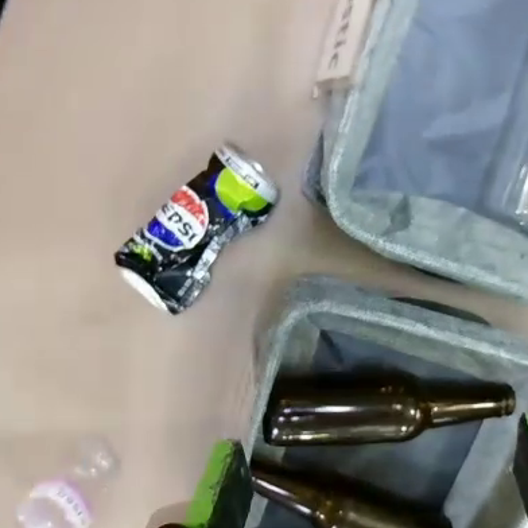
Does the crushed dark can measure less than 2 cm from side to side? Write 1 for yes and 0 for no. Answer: 0
